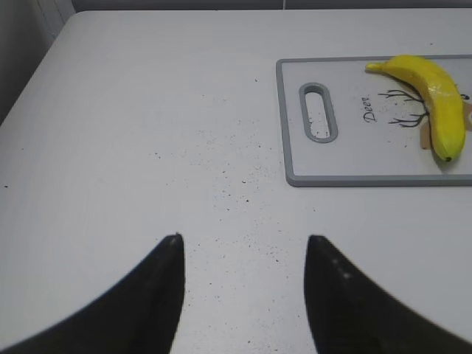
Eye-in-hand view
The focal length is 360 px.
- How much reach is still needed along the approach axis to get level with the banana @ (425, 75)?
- Estimated 0.375 metres.
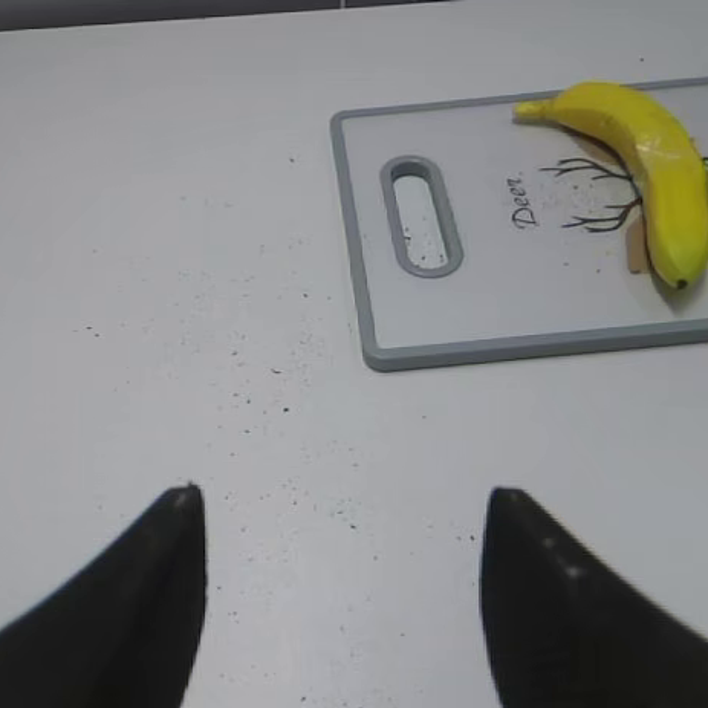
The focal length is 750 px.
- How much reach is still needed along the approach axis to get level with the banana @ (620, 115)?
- Estimated 0.400 metres.
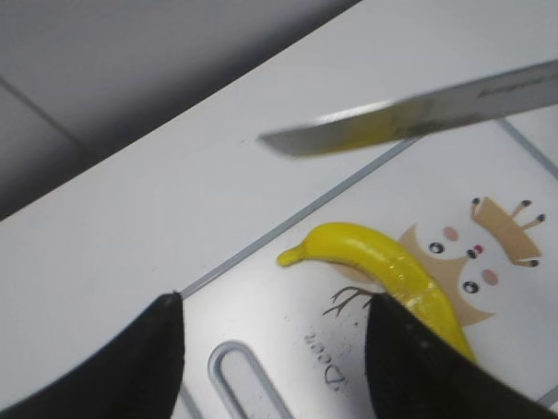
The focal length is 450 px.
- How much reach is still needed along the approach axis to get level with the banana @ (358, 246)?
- Estimated 0.218 metres.
